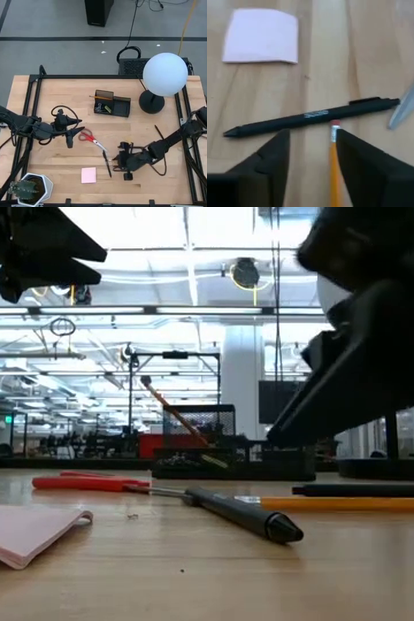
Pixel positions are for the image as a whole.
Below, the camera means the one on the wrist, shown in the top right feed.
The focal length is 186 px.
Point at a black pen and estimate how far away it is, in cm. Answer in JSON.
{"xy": [311, 117], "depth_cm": 14.7}
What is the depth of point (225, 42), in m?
0.192
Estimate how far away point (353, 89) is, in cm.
16.9
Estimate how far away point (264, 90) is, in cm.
17.0
